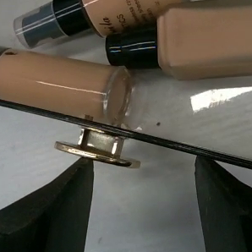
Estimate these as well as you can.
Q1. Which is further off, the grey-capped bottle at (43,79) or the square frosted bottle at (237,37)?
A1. the grey-capped bottle

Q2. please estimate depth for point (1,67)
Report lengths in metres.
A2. 0.184 metres

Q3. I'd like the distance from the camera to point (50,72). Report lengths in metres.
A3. 0.175 metres

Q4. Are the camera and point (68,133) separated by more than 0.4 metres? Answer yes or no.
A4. no

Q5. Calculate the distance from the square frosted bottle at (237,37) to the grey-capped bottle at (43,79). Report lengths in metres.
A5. 0.098 metres

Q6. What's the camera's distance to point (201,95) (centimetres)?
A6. 18.3 centimetres

